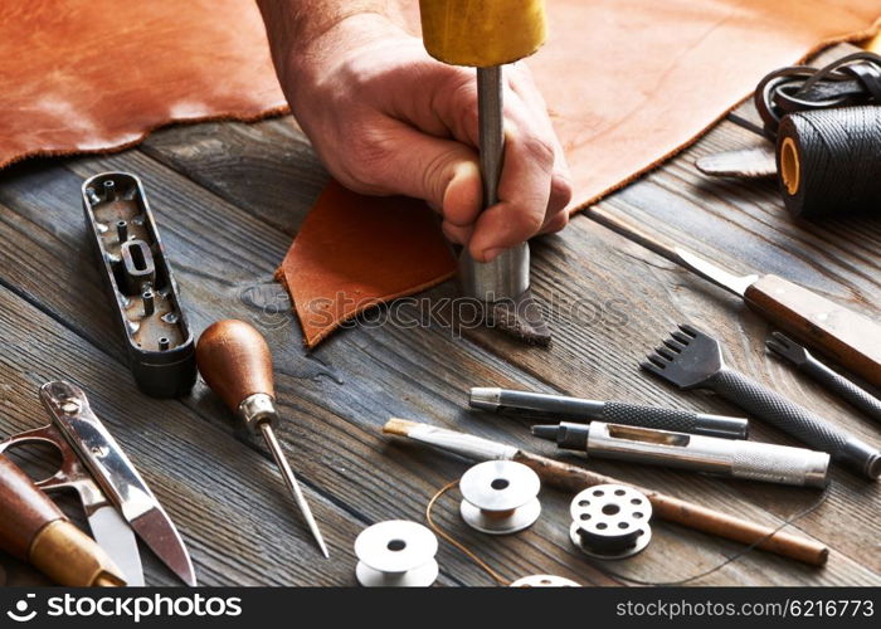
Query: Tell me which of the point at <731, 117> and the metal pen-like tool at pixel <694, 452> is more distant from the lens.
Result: The point at <731, 117>.
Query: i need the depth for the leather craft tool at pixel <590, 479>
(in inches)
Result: 27.4 inches.
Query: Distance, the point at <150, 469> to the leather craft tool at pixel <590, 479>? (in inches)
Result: 6.3 inches.
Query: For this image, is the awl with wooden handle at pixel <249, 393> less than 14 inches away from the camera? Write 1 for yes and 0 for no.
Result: 0
